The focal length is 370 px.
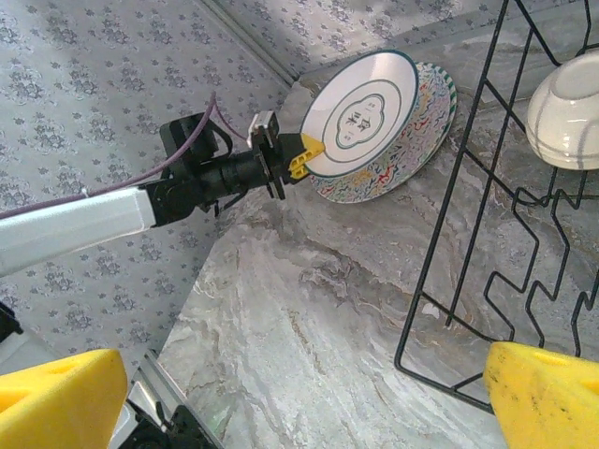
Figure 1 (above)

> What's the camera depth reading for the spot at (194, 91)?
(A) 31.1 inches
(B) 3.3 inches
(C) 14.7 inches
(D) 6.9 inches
(A) 31.1 inches
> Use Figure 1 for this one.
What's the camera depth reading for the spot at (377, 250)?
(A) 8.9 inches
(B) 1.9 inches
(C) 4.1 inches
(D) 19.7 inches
(D) 19.7 inches
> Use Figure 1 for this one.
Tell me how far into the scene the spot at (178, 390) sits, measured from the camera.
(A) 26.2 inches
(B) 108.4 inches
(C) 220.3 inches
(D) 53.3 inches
(A) 26.2 inches
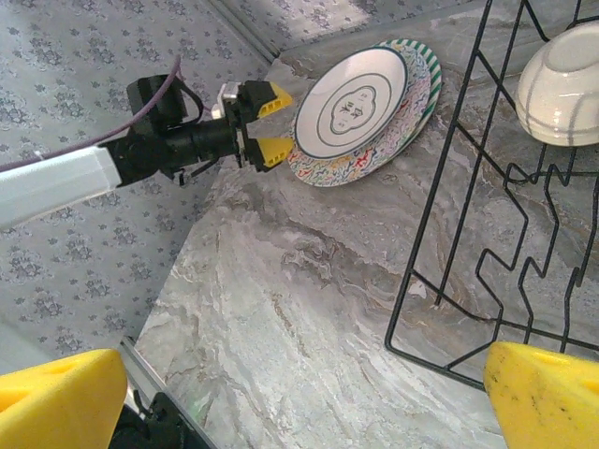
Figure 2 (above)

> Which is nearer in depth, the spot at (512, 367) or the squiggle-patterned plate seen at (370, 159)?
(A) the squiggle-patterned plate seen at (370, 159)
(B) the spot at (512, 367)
(B) the spot at (512, 367)
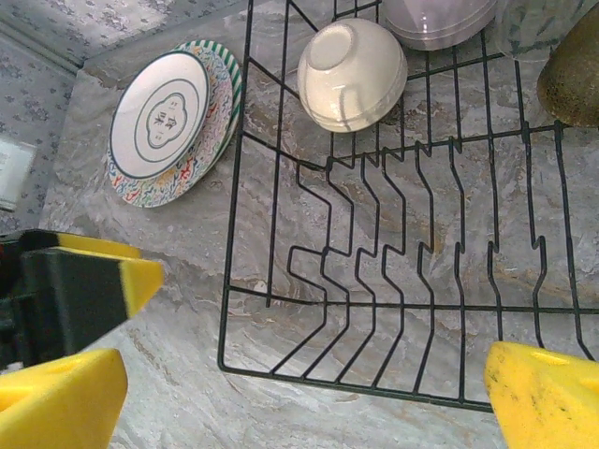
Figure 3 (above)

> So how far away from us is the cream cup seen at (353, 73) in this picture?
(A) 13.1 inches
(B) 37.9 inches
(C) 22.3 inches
(A) 13.1 inches
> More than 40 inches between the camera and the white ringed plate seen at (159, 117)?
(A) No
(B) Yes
(A) No
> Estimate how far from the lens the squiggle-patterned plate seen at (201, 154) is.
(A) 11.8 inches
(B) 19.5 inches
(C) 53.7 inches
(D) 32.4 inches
(B) 19.5 inches
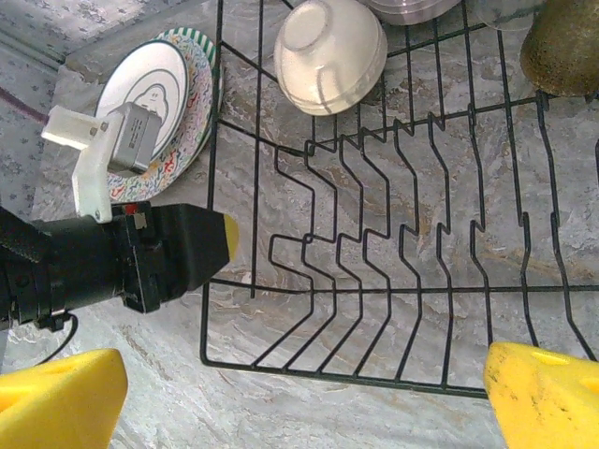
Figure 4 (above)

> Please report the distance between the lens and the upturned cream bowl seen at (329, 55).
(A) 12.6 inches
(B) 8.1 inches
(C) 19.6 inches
(A) 12.6 inches
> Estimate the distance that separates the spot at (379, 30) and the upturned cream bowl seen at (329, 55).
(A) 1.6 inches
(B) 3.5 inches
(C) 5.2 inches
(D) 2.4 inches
(D) 2.4 inches
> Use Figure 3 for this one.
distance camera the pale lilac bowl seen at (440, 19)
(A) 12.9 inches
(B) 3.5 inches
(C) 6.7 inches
(A) 12.9 inches
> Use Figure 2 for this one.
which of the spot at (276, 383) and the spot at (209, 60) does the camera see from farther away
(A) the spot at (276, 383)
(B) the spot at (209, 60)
(B) the spot at (209, 60)
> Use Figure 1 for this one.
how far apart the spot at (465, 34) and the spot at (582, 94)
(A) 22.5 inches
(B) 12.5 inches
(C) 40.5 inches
(B) 12.5 inches
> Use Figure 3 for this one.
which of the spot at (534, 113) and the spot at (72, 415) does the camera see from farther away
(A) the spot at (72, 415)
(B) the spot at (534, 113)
(B) the spot at (534, 113)
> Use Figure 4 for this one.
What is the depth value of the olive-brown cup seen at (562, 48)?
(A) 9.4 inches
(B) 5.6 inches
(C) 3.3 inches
(A) 9.4 inches
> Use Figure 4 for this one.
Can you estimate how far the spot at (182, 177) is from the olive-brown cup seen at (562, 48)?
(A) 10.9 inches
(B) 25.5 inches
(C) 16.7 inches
(C) 16.7 inches
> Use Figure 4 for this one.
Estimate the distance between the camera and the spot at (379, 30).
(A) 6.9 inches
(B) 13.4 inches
(B) 13.4 inches
